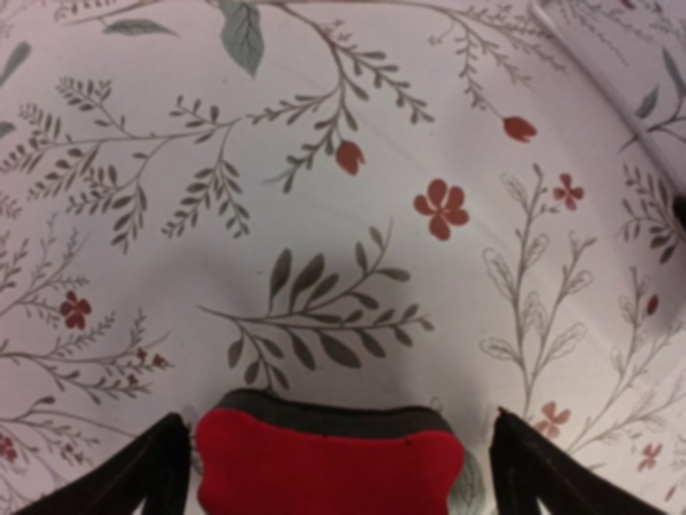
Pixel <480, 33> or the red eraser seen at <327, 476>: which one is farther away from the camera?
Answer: pixel <480, 33>
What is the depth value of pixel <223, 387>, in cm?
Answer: 10.2 cm
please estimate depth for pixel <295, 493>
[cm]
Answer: 7.9 cm
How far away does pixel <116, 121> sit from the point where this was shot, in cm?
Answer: 10.9 cm
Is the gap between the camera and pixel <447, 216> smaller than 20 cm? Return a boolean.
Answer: true
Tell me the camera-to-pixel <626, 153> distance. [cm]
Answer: 10.3 cm
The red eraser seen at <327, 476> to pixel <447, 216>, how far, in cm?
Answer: 7.8 cm
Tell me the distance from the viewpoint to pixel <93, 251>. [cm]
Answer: 10.6 cm
